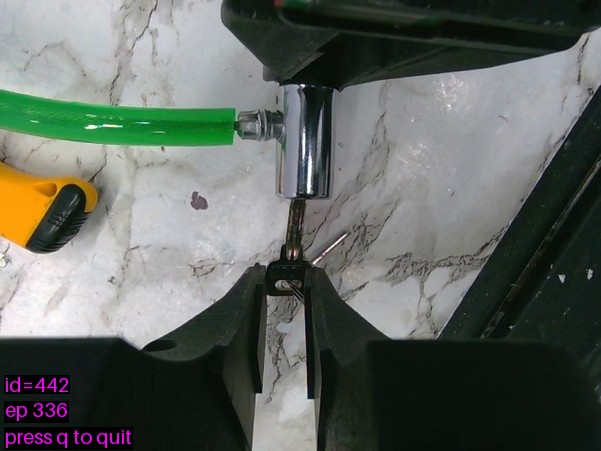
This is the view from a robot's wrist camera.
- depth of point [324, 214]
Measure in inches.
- Close to 7.1 inches.
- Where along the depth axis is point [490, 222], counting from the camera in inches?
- 7.1 inches, roughly.
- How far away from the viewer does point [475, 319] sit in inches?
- Maybe 7.5 inches.
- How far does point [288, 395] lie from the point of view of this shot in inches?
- The depth is 7.7 inches.
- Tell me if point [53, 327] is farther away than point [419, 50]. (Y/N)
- Y
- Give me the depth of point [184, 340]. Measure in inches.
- Roughly 2.9 inches from the viewpoint.
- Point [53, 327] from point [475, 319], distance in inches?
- They're about 8.7 inches apart.
